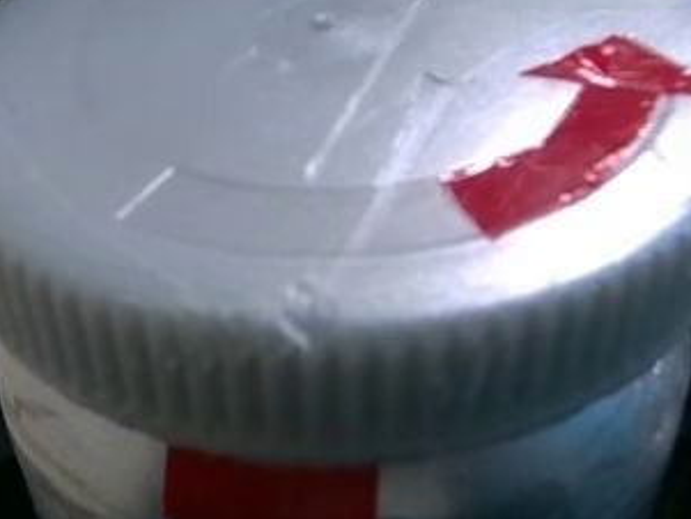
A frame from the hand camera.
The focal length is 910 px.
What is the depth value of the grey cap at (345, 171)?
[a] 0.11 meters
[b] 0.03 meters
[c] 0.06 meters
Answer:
c
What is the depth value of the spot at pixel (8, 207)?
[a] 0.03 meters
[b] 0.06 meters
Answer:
b
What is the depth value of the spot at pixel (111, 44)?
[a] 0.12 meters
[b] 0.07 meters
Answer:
b
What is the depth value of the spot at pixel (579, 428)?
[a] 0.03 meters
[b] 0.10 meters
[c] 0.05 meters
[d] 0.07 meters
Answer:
d
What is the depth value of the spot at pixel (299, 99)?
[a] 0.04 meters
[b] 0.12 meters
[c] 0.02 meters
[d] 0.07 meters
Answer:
d
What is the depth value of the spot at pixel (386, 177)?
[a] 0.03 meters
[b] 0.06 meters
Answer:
b
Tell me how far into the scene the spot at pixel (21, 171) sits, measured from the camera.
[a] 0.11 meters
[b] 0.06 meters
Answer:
b
